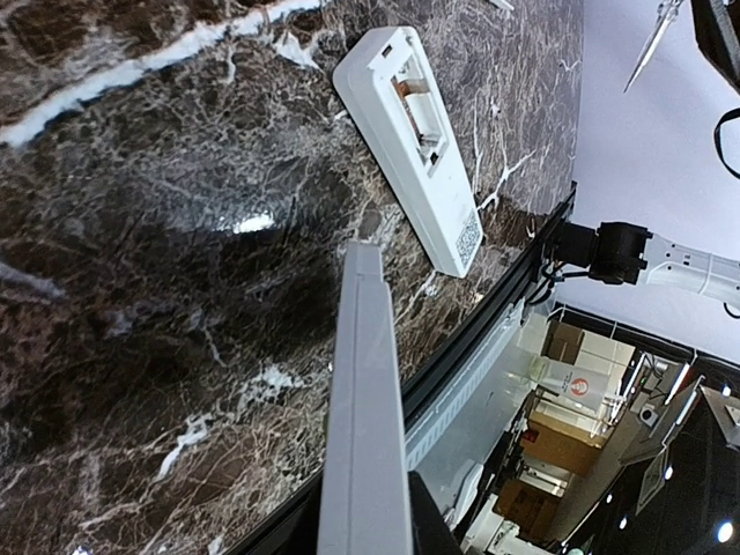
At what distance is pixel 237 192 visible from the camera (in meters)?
0.116

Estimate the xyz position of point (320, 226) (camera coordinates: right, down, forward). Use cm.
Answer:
(-1.5, -2.0, 15.1)

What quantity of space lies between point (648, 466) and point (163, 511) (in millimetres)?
6358

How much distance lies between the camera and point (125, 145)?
8.3cm

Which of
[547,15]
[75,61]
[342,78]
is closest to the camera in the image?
[75,61]

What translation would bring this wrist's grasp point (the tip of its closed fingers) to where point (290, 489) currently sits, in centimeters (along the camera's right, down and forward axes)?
(-3.9, 5.8, 9.6)

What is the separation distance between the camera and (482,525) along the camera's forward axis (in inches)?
33.75

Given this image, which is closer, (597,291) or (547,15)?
(547,15)

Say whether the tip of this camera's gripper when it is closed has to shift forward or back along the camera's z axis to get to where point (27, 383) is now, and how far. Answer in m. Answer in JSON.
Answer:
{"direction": "back", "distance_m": 0.018}

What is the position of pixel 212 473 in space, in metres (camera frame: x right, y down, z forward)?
(-0.059, 0.078, 0.139)

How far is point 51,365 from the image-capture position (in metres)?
0.080

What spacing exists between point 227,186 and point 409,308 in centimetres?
14.6

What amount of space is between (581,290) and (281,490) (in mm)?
794

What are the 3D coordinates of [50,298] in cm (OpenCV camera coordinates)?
(-7.6, 0.5, 7.7)

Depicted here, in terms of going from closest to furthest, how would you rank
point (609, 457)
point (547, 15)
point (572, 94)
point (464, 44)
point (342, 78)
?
point (342, 78), point (464, 44), point (547, 15), point (572, 94), point (609, 457)

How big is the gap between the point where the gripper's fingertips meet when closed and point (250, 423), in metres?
0.075

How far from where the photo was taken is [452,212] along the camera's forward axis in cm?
19.3

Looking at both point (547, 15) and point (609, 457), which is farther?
point (609, 457)

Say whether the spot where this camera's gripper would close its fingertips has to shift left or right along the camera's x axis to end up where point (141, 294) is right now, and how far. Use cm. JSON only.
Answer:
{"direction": "left", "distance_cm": 6.3}

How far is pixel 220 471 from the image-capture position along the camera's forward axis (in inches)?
5.59

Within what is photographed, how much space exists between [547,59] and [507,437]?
73.5 centimetres

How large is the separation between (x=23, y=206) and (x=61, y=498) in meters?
0.089

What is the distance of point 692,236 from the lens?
0.560 meters

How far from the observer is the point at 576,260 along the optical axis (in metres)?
0.522

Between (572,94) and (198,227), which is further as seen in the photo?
(572,94)

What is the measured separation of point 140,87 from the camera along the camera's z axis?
81 millimetres

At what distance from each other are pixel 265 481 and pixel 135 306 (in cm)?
11.5
